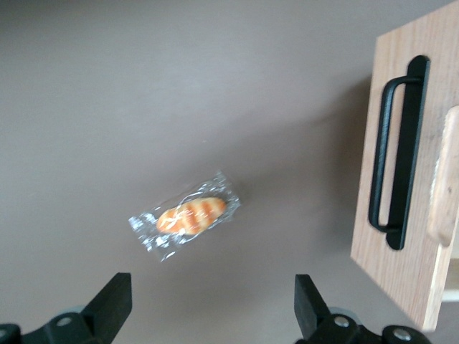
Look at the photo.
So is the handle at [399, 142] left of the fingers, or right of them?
right
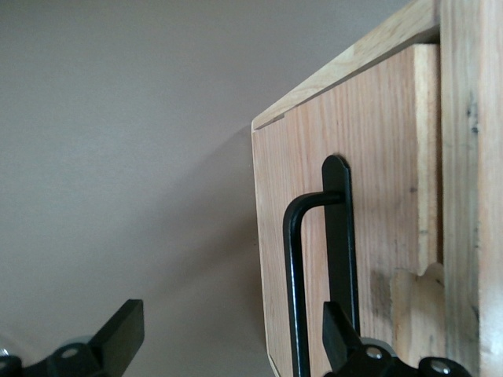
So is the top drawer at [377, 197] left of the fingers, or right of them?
right
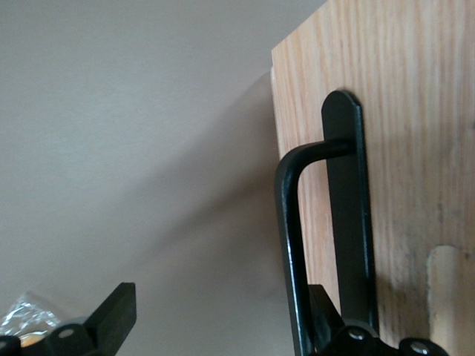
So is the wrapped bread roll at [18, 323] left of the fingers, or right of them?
left
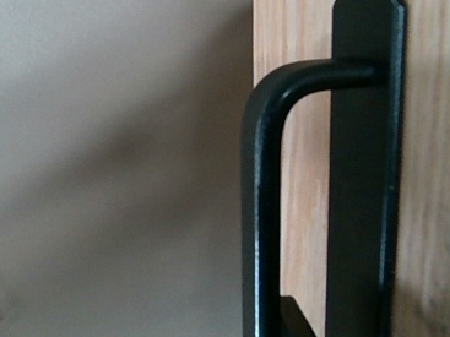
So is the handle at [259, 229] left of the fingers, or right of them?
right
